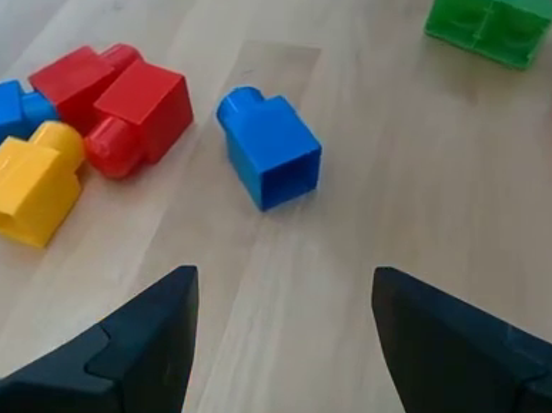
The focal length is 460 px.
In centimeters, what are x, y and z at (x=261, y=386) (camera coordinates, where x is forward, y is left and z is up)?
(17.9, 0.6, -7.0)

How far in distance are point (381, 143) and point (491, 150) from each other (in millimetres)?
55

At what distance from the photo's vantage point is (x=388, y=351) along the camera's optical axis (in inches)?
3.91

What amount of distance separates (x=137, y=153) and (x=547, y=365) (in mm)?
198

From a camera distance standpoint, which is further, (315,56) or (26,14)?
(26,14)

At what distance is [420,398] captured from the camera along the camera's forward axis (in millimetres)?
86

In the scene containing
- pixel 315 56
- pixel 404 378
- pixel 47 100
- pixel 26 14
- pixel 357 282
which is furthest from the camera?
pixel 26 14

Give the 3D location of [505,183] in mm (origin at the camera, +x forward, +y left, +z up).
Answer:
(232, -111, 11)

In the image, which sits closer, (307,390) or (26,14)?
(307,390)

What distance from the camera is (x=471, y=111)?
25.9 cm

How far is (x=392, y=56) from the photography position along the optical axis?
11.22 inches

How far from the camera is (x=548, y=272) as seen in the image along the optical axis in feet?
0.676

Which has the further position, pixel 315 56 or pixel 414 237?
pixel 315 56

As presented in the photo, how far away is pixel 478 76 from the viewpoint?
27.4 cm

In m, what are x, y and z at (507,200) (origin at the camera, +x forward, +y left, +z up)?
(0.227, -0.109, 0.003)

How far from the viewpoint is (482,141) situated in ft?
0.810

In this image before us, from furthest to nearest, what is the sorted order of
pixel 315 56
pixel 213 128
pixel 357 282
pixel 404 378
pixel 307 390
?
pixel 315 56
pixel 213 128
pixel 357 282
pixel 307 390
pixel 404 378

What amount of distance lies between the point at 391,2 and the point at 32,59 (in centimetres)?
24.0

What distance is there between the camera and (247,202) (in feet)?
0.743

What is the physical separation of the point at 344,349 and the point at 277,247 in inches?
2.13

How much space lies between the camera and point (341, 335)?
19.0 centimetres

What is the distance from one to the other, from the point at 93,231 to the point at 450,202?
17.2 cm

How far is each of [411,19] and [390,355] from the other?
263mm
